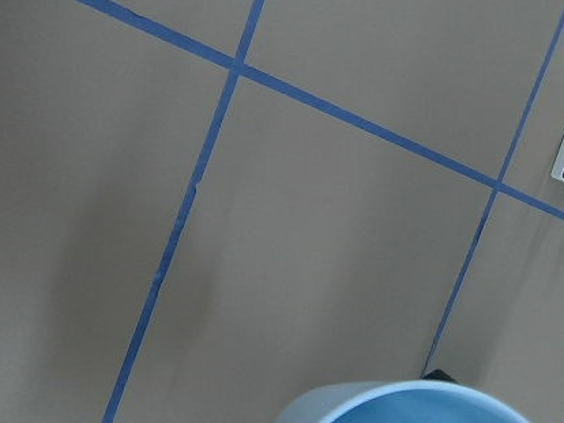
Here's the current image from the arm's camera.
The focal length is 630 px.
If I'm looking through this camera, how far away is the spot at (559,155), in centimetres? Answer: It's about 82 cm away.
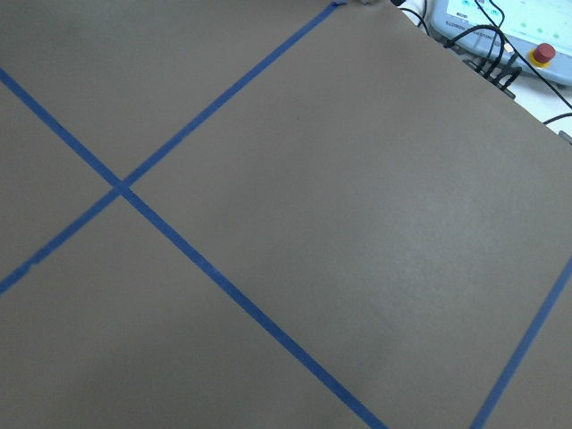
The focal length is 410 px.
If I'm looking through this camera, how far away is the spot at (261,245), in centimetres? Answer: It's about 40 cm away.
